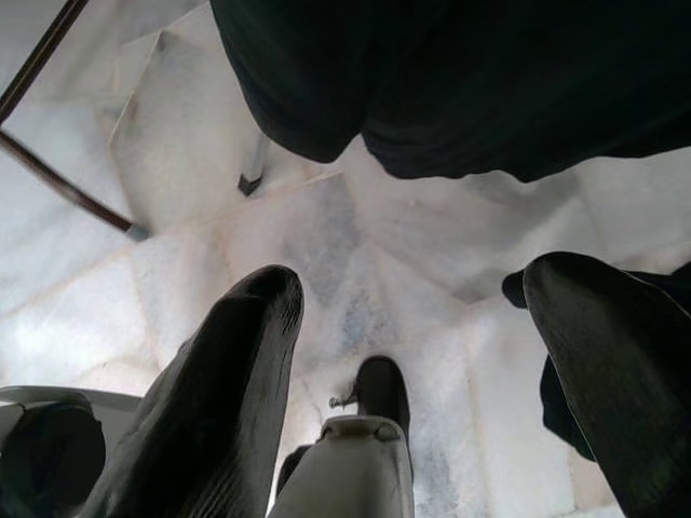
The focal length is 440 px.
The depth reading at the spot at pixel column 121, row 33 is 0.703 meters.
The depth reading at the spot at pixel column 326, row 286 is 0.655 meters.
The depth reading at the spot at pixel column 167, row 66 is 0.695 meters.
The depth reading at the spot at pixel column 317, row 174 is 0.664 meters.
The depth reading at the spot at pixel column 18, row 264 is 0.681 meters.
